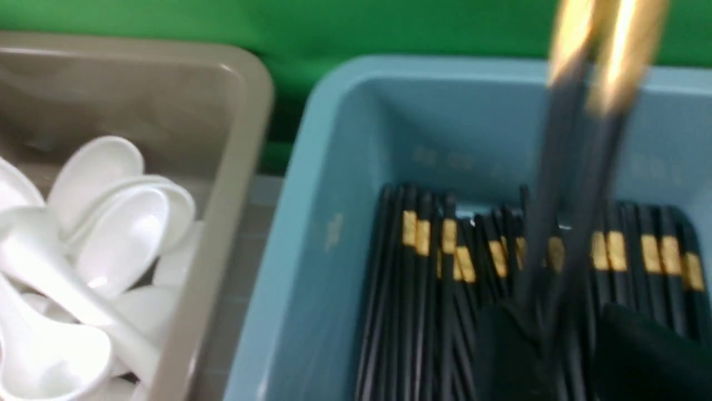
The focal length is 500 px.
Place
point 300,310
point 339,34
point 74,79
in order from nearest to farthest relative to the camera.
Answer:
1. point 300,310
2. point 339,34
3. point 74,79

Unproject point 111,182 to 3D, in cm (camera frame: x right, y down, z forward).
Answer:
(-14.6, -1.6, 29.2)

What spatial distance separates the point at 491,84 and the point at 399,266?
0.10 meters

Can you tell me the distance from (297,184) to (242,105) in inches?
2.00

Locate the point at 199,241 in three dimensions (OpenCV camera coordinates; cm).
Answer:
(-6.6, 1.3, 20.0)

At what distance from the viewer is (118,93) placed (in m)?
0.27

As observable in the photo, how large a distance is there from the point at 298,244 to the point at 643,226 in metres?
0.18

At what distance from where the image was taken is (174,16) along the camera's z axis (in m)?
0.24

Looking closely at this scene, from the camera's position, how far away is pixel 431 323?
250 millimetres

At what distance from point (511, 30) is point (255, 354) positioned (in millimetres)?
168

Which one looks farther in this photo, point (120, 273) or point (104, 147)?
point (104, 147)

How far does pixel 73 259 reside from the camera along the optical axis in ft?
0.84

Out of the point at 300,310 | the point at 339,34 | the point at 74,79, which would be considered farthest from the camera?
the point at 74,79

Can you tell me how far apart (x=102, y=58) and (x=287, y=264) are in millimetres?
152

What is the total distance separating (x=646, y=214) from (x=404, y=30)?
15.4 cm

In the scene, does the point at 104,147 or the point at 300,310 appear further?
the point at 104,147

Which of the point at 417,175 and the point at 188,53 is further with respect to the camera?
the point at 417,175

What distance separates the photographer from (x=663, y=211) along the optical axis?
0.850 feet

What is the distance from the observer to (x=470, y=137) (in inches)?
9.99

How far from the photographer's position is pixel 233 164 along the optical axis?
0.22 m

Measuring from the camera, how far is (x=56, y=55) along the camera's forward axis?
25.7 centimetres

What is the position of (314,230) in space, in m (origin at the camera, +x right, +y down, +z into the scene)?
(-0.022, 0.009, 0.210)

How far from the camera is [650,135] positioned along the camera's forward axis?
23.4 centimetres
